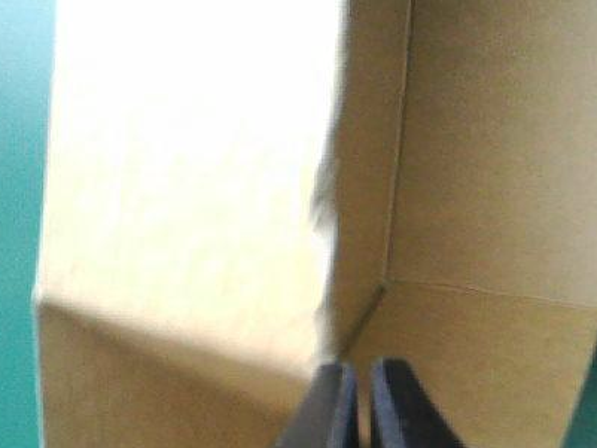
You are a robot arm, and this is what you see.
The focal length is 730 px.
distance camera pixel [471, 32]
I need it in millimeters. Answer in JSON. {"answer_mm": 315}
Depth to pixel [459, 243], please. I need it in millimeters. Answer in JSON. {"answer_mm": 320}
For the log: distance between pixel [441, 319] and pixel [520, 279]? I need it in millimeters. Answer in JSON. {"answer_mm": 38}
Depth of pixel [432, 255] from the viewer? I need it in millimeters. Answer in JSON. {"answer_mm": 325}
